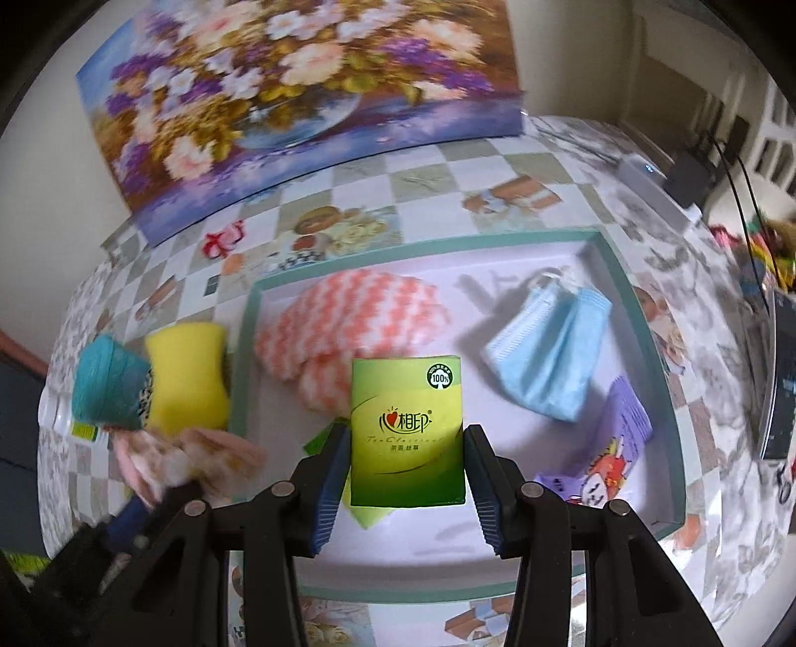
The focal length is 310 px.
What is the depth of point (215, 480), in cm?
11.6
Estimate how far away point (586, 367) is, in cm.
16.6
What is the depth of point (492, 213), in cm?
25.5
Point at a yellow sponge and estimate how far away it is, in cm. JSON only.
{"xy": [189, 396], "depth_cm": 18.2}
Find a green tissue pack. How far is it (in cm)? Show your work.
Pixel: (407, 450)
Edge pixels: (403, 357), (408, 507)
Size in the image = sqrt((408 - 403)^2 + (507 - 357)^2) = 150 px
Real size ≈ 6.0 cm
Distance = focal length * real size / size in the image = 310 * 6.0 / 150 = 12.4 cm
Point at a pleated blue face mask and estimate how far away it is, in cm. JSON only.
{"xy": [543, 358], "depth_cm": 17.5}
